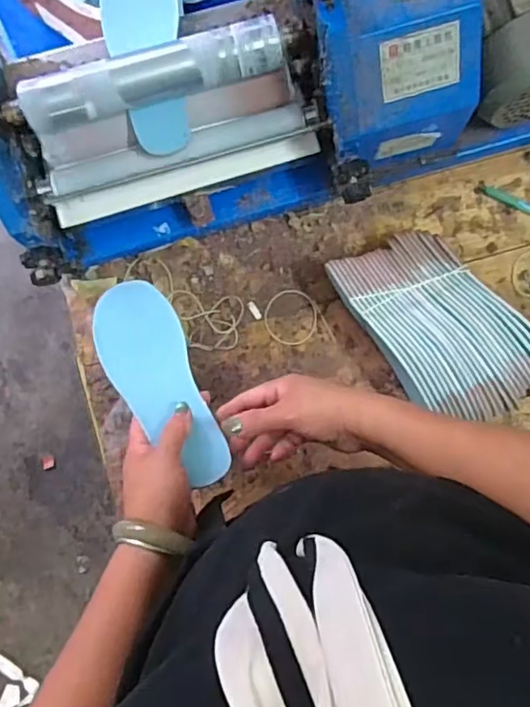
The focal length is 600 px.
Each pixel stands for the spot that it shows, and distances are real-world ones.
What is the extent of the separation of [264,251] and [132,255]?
0.163m

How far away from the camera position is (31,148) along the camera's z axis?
643 millimetres

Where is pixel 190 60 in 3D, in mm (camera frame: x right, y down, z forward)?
(-72, -285, 567)

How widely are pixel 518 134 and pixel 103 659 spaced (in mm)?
691

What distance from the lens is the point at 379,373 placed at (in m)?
0.715

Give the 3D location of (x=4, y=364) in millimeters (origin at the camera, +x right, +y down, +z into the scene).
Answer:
(-625, 24, 1441)

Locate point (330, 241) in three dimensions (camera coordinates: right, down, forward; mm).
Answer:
(82, -142, 742)

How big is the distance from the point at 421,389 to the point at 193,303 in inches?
11.41

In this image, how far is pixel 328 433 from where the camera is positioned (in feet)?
1.662

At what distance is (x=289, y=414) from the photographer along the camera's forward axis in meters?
0.511

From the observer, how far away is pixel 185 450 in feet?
1.734

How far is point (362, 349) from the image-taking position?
72.2 centimetres

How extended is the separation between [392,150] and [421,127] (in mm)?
44

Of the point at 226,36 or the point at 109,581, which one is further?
the point at 226,36

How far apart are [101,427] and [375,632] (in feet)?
1.906

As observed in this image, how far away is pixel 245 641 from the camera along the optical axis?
225 millimetres

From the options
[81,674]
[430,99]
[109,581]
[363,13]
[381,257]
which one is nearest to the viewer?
[81,674]

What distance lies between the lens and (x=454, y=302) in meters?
0.657

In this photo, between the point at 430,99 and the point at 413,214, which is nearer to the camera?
the point at 430,99

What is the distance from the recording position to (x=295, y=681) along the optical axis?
0.210m

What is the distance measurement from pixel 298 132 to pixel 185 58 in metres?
0.143

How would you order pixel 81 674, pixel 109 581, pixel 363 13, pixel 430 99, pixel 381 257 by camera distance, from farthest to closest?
pixel 381 257 → pixel 430 99 → pixel 363 13 → pixel 109 581 → pixel 81 674
